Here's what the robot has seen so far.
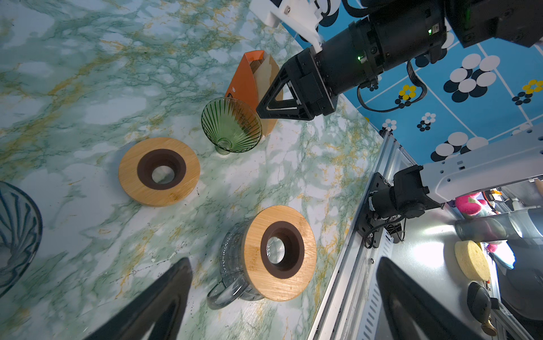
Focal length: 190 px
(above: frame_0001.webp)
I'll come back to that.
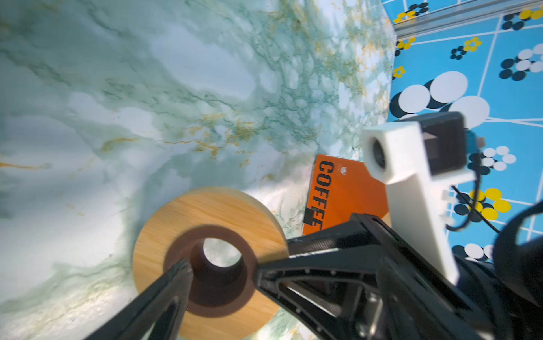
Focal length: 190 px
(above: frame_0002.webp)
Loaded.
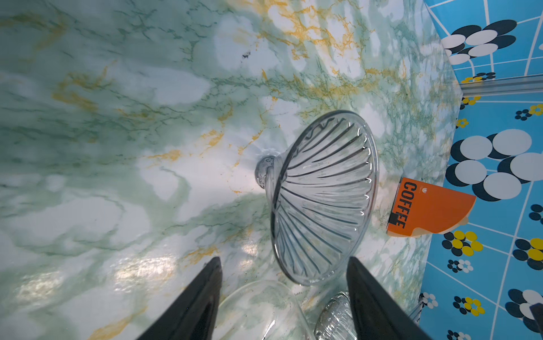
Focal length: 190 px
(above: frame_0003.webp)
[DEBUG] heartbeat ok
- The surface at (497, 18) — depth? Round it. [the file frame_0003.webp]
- 41 centimeters.
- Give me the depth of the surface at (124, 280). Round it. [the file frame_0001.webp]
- 23 centimeters.
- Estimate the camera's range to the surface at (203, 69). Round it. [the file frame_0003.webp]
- 14 centimeters.
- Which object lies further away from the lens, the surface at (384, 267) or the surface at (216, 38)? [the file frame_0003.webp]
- The surface at (384, 267).
